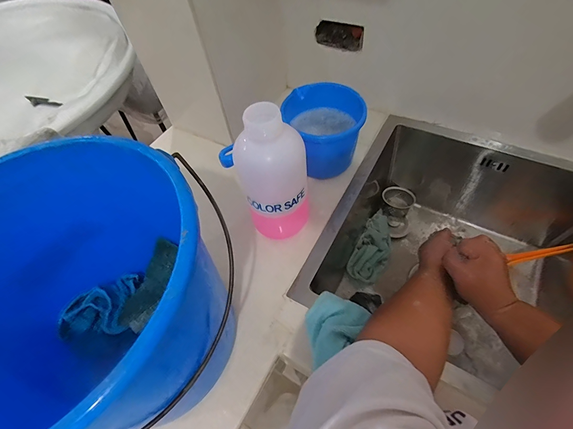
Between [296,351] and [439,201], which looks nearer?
[296,351]

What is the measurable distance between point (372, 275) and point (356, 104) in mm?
358

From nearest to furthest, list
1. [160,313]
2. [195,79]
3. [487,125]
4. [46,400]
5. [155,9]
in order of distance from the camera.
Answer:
1. [160,313]
2. [46,400]
3. [155,9]
4. [195,79]
5. [487,125]

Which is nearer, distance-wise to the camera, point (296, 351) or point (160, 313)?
point (160, 313)

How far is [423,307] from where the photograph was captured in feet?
1.179

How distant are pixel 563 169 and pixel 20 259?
32.41 inches

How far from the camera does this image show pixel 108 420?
0.207m

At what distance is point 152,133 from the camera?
2071mm

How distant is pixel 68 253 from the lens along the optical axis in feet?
1.244

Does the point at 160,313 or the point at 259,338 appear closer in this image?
the point at 160,313

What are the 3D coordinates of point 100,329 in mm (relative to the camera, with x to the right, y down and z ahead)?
(-244, 152, 395)

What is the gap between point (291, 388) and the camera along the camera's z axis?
556mm

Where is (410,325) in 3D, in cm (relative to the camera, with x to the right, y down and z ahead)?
(13.9, 12.4, 33.5)

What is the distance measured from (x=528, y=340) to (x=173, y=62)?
65.3 centimetres

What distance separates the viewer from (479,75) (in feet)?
1.695

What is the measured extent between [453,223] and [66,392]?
77.9 centimetres

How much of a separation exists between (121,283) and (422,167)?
0.661 meters

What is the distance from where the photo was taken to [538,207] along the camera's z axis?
611 millimetres

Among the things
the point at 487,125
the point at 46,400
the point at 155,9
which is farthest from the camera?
the point at 487,125

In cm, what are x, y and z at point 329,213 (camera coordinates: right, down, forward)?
(7.4, -0.2, 51.8)

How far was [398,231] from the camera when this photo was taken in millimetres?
707

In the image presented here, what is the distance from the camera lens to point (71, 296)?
392mm

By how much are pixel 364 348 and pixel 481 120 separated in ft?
1.722
